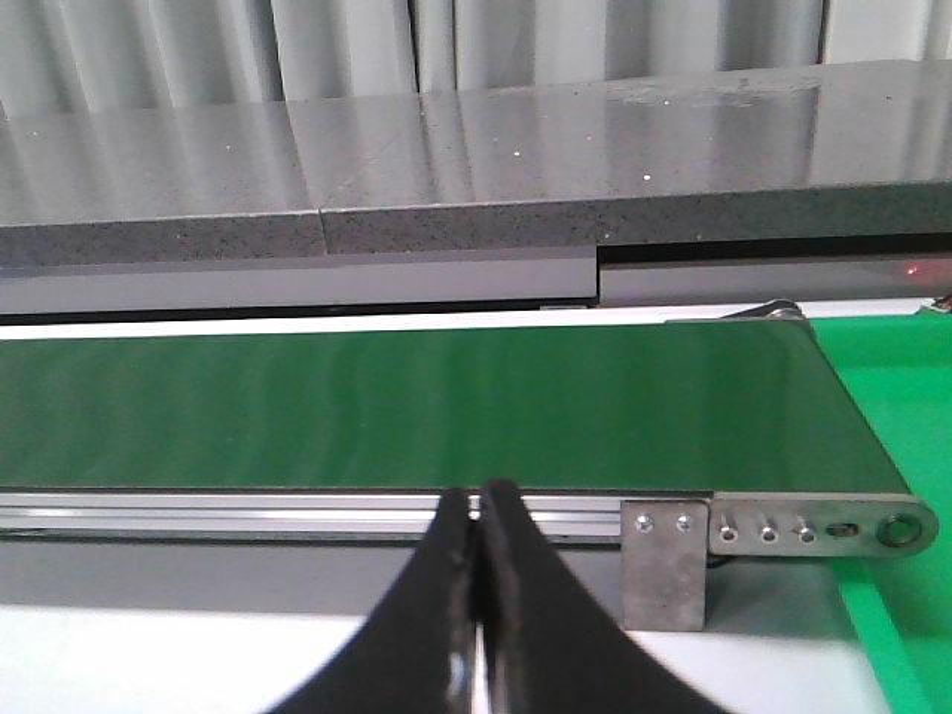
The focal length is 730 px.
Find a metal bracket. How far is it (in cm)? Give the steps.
Location: (662, 531)
Edge pixels: (622, 565), (705, 565)
Size in pixels = 705 - 622 = 83 px
Real size ≈ 3.3 cm
Depth = focal length * real size / size in pixels = 730 * 3.3 / 83 = 29.0 cm
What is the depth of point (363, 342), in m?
0.43
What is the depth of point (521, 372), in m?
0.38
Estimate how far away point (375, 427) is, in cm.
34.7
